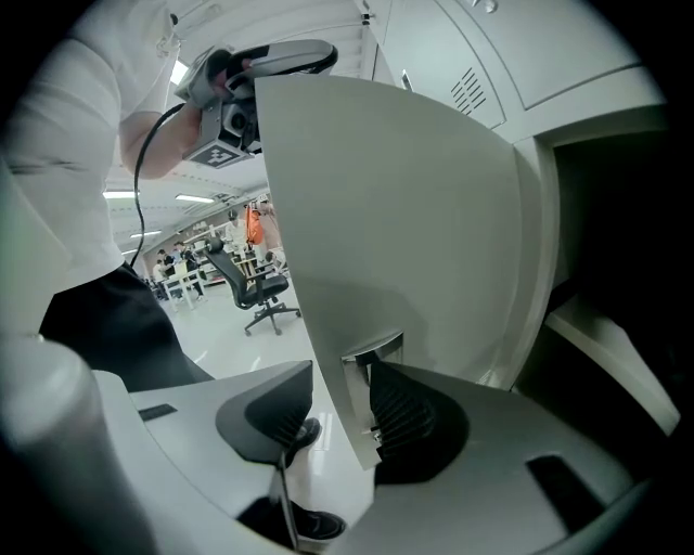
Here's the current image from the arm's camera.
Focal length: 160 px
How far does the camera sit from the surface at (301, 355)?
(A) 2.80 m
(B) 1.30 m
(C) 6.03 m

(B)

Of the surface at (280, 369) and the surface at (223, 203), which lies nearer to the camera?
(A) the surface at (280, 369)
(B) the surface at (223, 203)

(A)

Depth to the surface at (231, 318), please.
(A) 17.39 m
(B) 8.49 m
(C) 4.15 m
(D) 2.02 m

(D)

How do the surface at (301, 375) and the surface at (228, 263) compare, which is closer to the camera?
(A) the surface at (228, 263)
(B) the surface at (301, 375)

(B)

